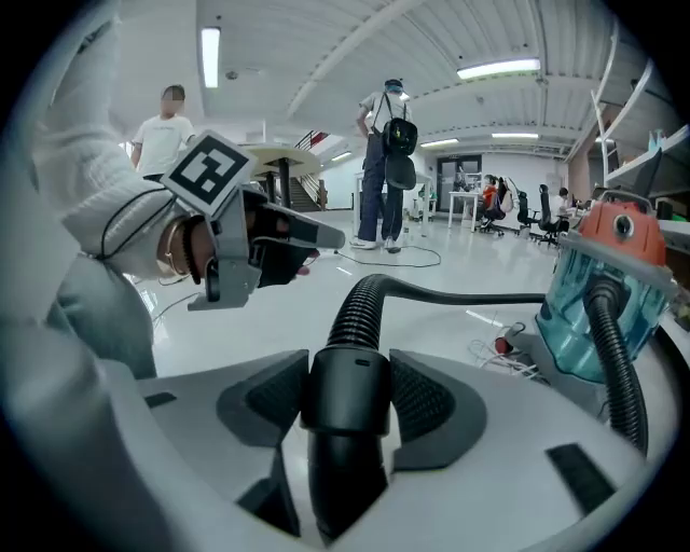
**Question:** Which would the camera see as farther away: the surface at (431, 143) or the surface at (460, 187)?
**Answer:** the surface at (431, 143)

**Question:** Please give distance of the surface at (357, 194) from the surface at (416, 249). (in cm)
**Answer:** about 99 centimeters

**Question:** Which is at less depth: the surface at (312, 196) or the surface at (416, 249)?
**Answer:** the surface at (416, 249)

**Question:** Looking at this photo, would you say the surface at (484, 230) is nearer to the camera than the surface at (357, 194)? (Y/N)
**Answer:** N

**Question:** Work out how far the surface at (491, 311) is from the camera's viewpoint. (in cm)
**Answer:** about 49 centimeters

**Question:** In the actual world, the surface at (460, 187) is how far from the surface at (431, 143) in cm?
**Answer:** about 240 centimeters

